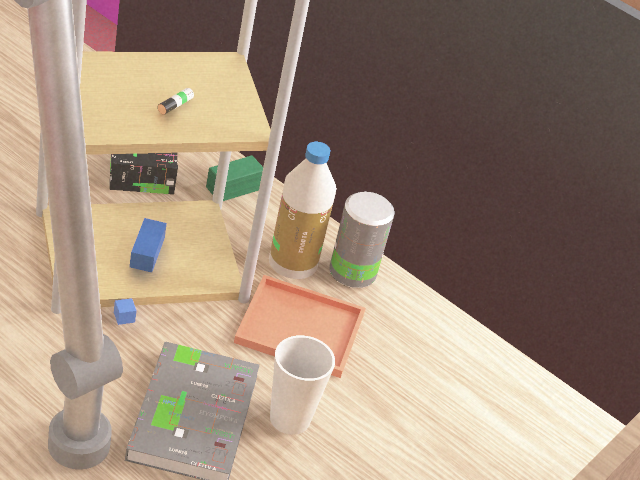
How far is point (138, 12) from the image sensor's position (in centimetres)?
249.2

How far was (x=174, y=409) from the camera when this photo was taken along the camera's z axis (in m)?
1.609

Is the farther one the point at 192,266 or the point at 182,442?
the point at 192,266

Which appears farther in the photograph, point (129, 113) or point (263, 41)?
point (263, 41)

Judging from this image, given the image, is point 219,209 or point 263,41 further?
point 263,41

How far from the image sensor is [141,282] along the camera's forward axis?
5.799ft

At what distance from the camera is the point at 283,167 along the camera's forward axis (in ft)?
7.910

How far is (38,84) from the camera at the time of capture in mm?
1299

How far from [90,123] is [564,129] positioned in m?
0.728

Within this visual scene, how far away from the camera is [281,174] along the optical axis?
2.423 m

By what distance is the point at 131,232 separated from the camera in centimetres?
183.4

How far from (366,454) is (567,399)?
0.297 metres

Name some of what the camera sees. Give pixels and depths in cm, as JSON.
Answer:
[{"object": "box", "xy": [144, 172], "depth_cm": 189.5}, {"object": "battery", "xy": [175, 101], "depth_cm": 162.6}]

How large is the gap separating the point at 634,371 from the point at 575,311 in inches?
4.96

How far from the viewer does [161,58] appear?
170.8cm

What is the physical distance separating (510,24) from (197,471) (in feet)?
2.644

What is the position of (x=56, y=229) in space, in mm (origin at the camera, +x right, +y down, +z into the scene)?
(-265, -11, 1377)

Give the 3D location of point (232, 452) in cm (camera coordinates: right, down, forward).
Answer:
(-10.1, 24.4, 157.7)
